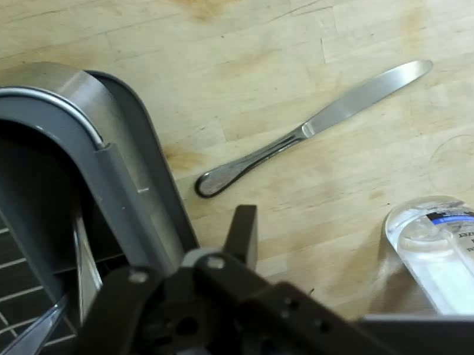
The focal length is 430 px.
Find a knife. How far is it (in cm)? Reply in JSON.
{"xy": [366, 94], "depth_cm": 40.5}
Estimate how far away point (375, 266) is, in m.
0.497
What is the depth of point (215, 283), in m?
0.106
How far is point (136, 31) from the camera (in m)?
0.351
